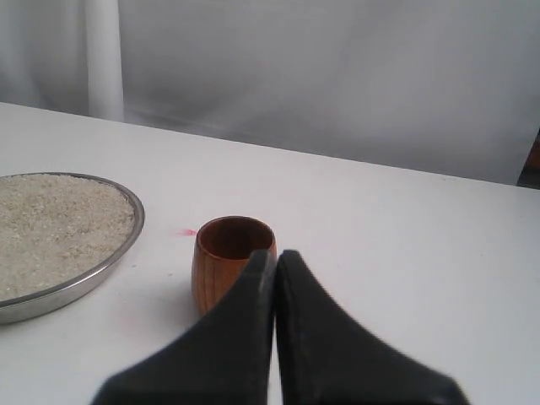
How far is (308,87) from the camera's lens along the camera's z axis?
792mm

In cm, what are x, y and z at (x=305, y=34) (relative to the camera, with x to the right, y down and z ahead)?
(6.4, -27.3, 75.1)

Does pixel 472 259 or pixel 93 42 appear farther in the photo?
pixel 93 42

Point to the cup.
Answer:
(220,258)

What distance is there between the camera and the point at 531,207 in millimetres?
621

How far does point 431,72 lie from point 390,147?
149 mm

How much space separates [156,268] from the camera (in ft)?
1.398

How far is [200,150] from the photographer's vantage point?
2.305ft

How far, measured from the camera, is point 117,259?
15.50 inches

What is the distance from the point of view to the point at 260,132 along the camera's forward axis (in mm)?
864

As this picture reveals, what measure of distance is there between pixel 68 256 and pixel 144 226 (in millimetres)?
108

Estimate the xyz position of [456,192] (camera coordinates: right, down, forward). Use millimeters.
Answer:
(286, 10, 640)

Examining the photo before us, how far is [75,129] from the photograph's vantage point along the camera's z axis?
2.433 feet

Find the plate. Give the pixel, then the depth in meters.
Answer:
[126,245], 0.409 meters

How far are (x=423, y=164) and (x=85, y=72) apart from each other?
2.268 ft

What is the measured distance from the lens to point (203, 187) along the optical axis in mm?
590

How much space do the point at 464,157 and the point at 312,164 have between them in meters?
0.301

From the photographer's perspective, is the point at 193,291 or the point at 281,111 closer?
the point at 193,291

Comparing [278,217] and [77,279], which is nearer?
[77,279]
